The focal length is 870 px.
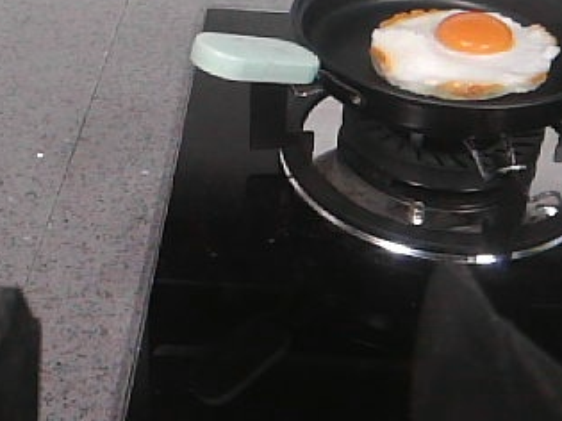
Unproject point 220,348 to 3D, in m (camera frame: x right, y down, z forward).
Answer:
(-0.027, 0.062, 0.395)

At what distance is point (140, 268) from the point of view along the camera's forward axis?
43.2cm

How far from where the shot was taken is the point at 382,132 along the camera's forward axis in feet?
1.523

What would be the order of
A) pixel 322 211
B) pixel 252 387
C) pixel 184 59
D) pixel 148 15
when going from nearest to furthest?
1. pixel 252 387
2. pixel 322 211
3. pixel 184 59
4. pixel 148 15

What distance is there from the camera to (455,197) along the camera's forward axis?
1.492ft

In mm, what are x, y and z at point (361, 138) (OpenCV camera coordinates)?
(43, -39, 467)

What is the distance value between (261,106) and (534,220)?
0.153 meters

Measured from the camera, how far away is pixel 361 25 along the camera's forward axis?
49.5 cm

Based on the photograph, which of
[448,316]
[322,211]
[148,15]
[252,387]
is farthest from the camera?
[148,15]

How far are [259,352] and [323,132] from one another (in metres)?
0.154

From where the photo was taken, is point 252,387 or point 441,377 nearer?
point 441,377

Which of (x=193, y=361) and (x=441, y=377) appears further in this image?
(x=193, y=361)

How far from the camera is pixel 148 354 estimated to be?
390 mm

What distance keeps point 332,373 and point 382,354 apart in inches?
1.02

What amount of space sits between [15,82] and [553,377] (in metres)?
0.509

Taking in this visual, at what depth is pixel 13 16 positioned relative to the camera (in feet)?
2.020

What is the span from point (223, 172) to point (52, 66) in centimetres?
16.0

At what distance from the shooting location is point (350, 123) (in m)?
0.475

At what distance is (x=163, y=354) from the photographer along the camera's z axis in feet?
1.282

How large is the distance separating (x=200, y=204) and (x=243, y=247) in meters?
0.040

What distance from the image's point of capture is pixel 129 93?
55.1 centimetres

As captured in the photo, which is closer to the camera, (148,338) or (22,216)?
(148,338)

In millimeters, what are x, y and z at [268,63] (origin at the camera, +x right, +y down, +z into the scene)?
(-5, -63, 370)
